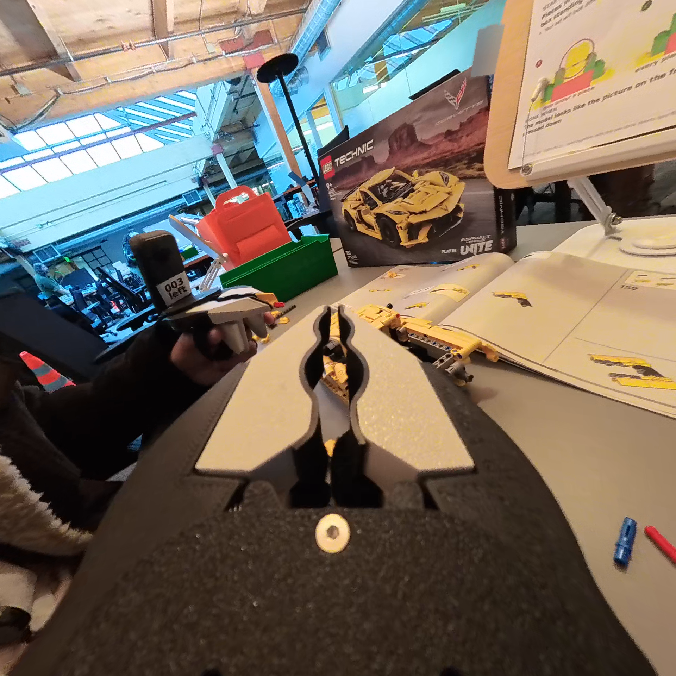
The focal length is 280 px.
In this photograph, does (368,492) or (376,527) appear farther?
(368,492)

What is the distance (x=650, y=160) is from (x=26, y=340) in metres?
1.448

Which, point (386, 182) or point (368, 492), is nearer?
point (368, 492)

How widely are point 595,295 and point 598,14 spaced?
26.5cm

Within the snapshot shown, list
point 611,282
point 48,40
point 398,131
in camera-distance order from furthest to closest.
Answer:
point 48,40
point 398,131
point 611,282

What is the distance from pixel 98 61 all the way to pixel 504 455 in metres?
5.817

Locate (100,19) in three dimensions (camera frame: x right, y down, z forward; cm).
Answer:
(-271.5, -364.1, 324.3)

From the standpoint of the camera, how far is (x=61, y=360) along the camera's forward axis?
3.139 feet

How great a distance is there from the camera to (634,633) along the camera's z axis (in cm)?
12.0

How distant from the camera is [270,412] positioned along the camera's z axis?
0.255 ft

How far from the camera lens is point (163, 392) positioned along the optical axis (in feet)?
1.270

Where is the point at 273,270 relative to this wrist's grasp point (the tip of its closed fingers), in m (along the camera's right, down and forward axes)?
(-0.152, -0.143, 0.516)

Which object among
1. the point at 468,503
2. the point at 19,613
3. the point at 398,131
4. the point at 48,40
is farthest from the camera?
the point at 48,40

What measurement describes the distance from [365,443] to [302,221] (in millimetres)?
1316

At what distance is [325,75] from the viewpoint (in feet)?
16.289

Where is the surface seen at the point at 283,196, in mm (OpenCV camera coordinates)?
(-821, -2121, 4255)

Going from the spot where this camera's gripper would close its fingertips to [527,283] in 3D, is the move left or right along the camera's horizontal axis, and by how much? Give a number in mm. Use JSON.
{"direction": "right", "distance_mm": 222}

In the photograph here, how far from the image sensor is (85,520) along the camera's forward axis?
12.00 inches

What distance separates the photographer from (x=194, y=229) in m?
1.352

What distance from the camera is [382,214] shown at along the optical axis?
0.591 metres

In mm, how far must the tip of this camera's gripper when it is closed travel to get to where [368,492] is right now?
147

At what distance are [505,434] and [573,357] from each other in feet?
0.782

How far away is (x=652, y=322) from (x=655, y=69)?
216mm

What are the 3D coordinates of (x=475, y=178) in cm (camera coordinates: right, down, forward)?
(20.9, -24.3, 43.2)

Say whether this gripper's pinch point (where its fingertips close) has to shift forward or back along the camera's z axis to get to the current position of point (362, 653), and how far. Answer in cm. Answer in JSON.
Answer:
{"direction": "back", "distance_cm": 11.4}

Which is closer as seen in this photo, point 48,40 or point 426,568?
point 426,568

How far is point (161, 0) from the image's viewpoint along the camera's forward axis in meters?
3.183
